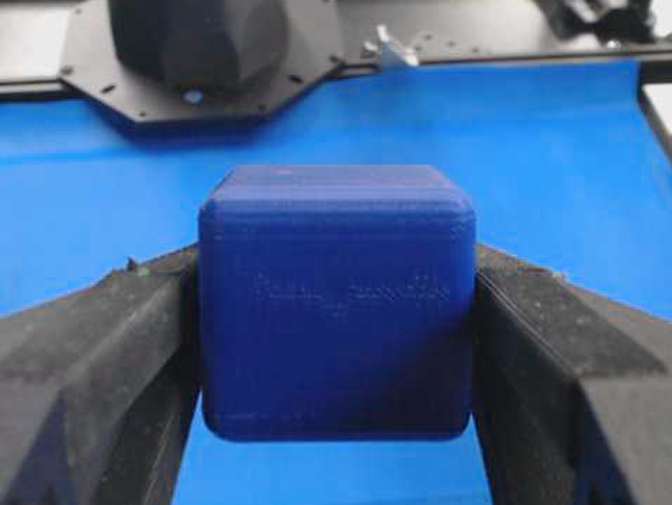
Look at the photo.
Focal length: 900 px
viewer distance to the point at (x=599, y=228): 54.4 centimetres
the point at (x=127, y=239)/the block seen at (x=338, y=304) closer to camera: the block seen at (x=338, y=304)
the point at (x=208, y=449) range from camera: 43.4 centimetres
